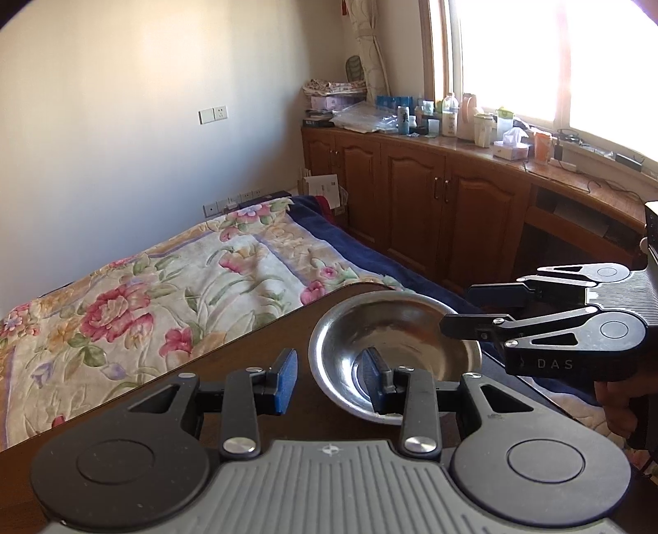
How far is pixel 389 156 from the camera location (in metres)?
1.351

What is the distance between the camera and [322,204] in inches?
47.28

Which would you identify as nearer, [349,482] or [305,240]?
[349,482]

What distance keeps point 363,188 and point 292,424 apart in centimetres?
155.1

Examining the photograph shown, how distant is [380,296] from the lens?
25.8cm

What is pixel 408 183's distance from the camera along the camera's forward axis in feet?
4.333

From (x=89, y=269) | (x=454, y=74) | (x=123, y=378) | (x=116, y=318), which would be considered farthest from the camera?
(x=89, y=269)

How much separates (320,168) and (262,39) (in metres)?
0.968

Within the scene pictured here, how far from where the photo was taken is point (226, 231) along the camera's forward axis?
3.493 ft

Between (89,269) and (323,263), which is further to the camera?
(89,269)

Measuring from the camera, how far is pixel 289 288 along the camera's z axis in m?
0.795

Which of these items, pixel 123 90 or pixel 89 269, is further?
pixel 89 269

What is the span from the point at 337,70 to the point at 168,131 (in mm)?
1212

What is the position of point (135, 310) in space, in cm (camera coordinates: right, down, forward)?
(-55.2, 7.5, 73.8)

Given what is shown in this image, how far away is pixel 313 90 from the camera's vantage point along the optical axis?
5.347 ft

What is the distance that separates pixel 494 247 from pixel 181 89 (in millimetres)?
1783

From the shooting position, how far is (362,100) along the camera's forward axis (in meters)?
1.646

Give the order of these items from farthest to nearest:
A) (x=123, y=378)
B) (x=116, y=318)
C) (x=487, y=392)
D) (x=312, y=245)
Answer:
1. (x=312, y=245)
2. (x=116, y=318)
3. (x=123, y=378)
4. (x=487, y=392)

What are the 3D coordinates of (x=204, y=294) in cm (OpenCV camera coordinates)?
(-34.7, 2.8, 79.3)

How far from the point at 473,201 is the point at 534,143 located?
38.4 cm

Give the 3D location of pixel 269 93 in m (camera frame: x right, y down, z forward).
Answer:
(-0.381, -1.197, 1.623)

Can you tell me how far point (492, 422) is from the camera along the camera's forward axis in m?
0.062

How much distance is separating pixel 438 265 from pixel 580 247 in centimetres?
70.0
